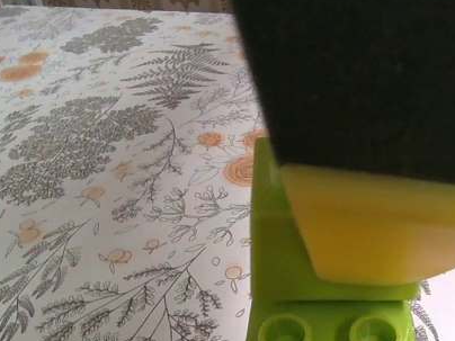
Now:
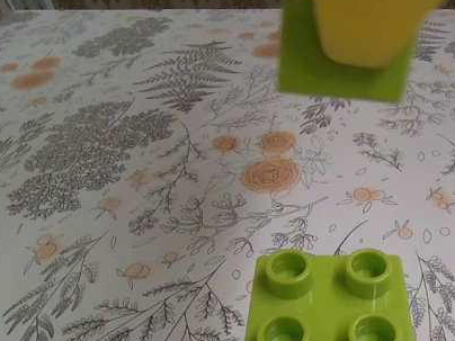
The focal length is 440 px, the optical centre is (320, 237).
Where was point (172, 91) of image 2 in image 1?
[159, 89]
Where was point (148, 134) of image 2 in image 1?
[134, 128]
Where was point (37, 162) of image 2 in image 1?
[22, 151]
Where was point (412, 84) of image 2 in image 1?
hidden
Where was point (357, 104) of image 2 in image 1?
hidden
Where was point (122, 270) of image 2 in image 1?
[104, 255]
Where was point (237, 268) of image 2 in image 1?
[216, 255]
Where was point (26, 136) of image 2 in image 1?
[11, 126]
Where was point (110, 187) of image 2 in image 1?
[95, 177]
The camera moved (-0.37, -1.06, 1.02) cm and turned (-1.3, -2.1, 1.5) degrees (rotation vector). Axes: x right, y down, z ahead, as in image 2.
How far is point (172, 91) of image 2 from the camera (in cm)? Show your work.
Same point in image 1: (159, 89)
Lens distortion: small
Without the rotation = (159, 89) rotated by (1.3, 2.1, -1.5) degrees = (172, 84)
Disparity in y = 84 - 91 = -7 px, too small to triangulate
Estimated depth ≈ 39.7 cm
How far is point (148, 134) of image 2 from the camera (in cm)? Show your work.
Same point in image 1: (134, 128)
Lens distortion: small
Without the rotation = (134, 128) rotated by (1.3, 2.1, -1.5) degrees = (149, 124)
Disparity in y = 124 - 134 = -10 px
Pixels from centre = 124 - 237 = -113 px
Depth = (focal length × move down - pixels from centre × move ahead) / disparity = (440 × (-1.06) - (-113) × 1.02) / (-10) = (-466.4 - (-115.26)) / (-10) = -351.14 / (-10) = 35.1 cm
